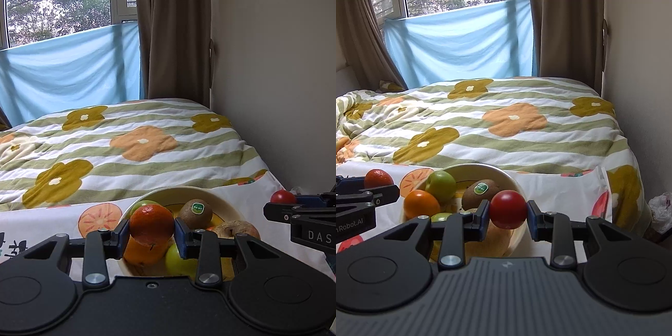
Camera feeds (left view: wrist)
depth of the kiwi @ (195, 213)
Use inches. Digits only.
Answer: 10.9
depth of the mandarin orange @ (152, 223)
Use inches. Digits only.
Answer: 5.1
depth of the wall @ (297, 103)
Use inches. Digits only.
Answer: 26.4
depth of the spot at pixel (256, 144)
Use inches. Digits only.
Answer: 40.4
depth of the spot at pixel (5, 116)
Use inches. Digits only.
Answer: 45.2
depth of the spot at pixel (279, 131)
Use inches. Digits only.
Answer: 32.7
